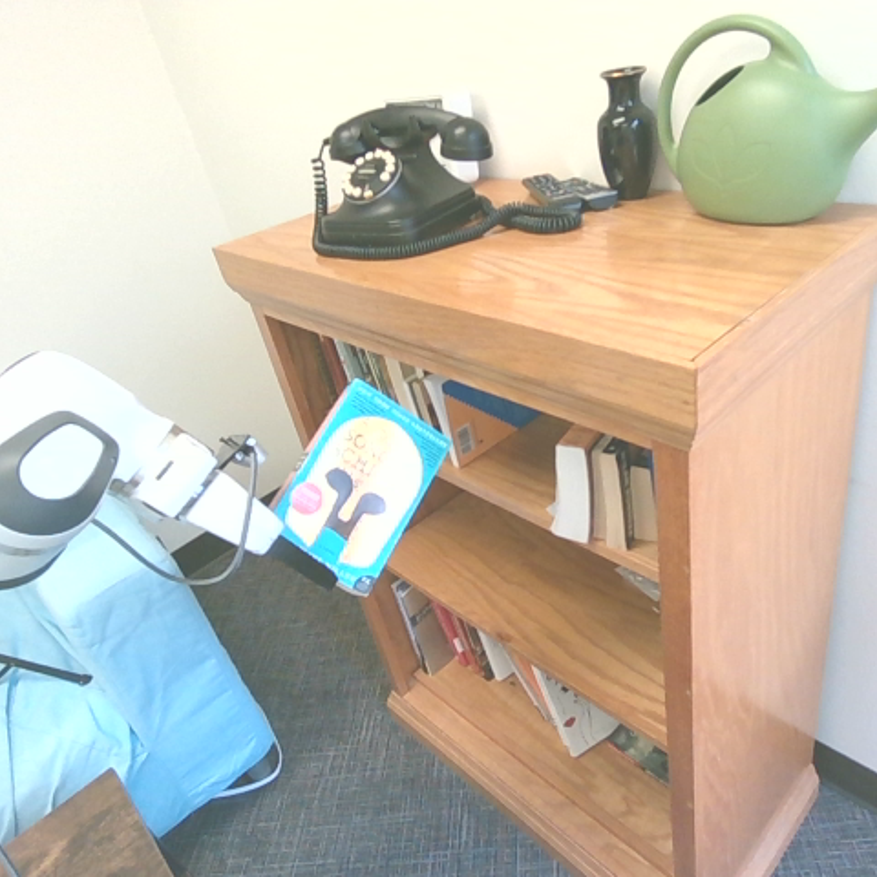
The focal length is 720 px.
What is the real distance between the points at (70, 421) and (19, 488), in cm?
7.0
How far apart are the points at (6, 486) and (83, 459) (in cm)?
5.7
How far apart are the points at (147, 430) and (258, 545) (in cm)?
14.8
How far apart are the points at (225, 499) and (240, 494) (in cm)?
1.3
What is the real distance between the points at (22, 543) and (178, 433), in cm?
15.6
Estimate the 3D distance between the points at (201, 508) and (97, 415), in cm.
12.2
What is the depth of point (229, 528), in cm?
62.7
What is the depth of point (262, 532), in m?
0.640
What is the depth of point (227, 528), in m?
0.627
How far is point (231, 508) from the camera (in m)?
0.629
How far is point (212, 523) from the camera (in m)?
0.623
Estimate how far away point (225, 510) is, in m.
0.627
